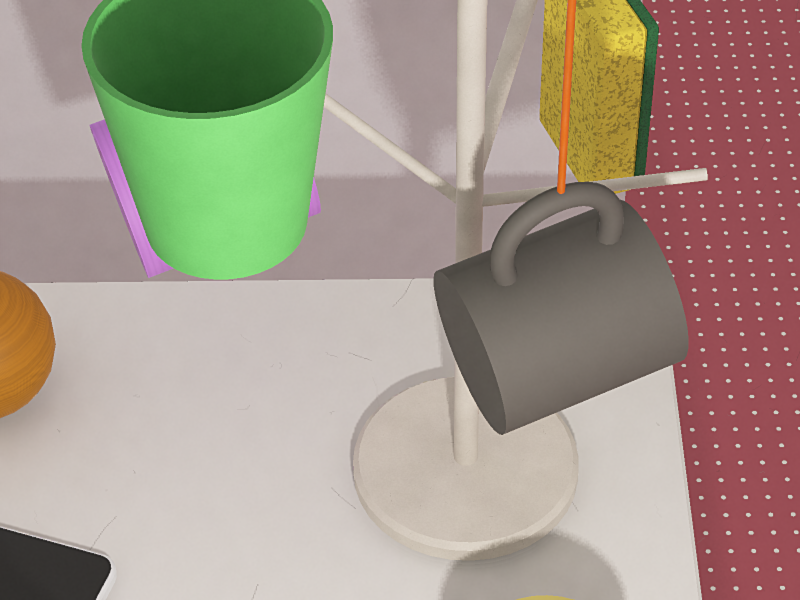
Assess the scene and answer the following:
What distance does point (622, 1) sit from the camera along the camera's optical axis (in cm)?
103.2

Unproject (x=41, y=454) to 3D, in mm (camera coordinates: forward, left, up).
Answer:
(1089, 189, -81)

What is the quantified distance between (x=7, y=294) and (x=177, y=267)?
350mm

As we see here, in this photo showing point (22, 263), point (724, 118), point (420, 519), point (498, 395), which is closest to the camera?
point (498, 395)

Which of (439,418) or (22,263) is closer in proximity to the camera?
(439,418)

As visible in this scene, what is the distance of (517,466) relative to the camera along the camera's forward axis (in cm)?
106.1

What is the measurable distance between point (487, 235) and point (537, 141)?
3.80 inches

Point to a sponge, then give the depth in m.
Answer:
(601, 85), 1.033 m

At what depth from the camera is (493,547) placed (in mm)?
1028

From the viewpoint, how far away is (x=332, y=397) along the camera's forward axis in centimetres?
111.4

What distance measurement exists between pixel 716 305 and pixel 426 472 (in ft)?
3.261

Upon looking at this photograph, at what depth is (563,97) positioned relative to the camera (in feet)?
2.556

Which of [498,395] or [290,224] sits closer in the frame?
[290,224]

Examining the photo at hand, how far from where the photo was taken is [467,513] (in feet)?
3.412

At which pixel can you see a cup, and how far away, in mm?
[223, 161], 688 mm

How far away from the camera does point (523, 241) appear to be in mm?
856

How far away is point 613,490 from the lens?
1.067 metres

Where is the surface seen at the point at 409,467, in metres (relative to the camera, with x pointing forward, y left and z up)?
(1.061, -0.005, -0.086)

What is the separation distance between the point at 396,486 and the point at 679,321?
0.832 feet
